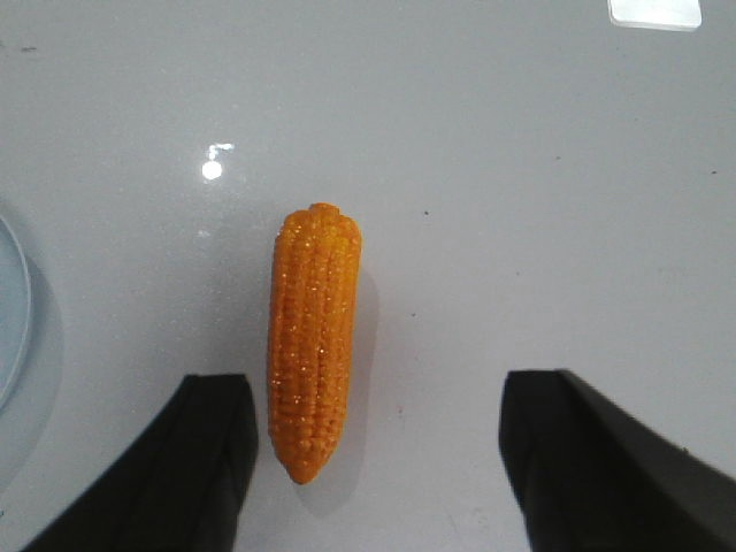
the surface at (x=130, y=369) vs the surface at (x=200, y=380) closest = The surface at (x=200, y=380)
the surface at (x=191, y=383) depth = 10.6 centimetres
camera range to the surface at (x=324, y=389) = 26.6 centimetres
Euclidean the surface at (x=237, y=217)–the surface at (x=200, y=380) = 23.6 centimetres
more distant: the surface at (x=213, y=454) or the surface at (x=237, y=217) = The surface at (x=237, y=217)
the surface at (x=470, y=296) camera range = 32.3 centimetres
spatial distance the surface at (x=191, y=383) to the surface at (x=324, y=389) = 16.5 centimetres
